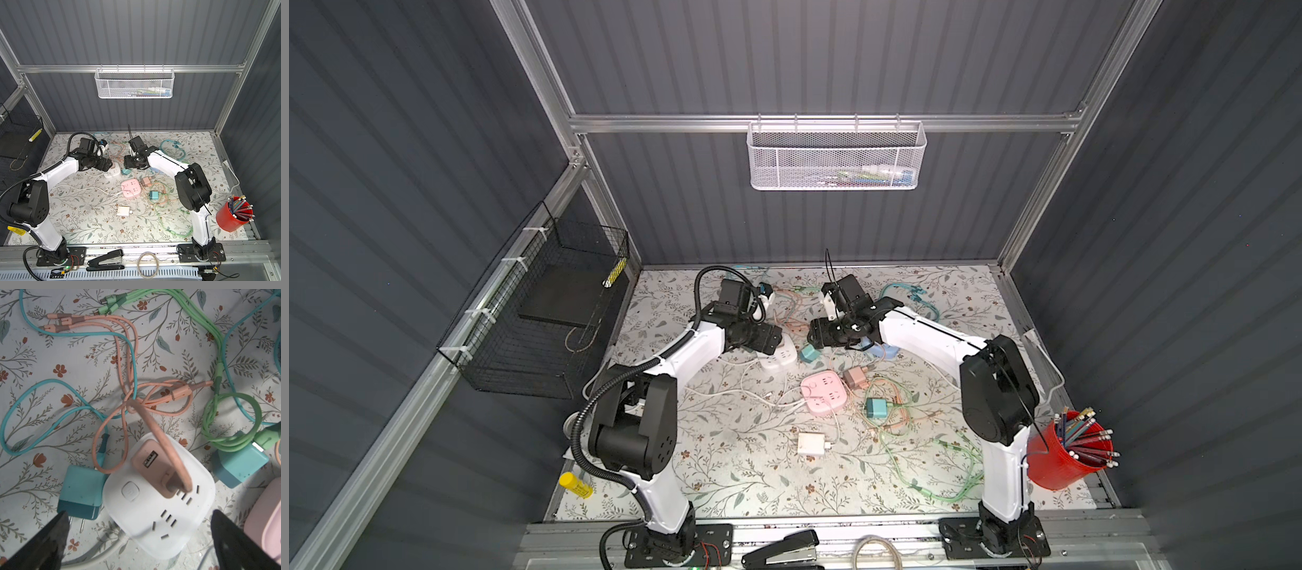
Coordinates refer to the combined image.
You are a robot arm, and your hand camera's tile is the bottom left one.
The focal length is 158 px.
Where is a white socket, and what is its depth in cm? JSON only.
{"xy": [141, 527], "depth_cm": 15.2}
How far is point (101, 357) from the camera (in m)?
0.213
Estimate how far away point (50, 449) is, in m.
0.189
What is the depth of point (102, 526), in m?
0.178
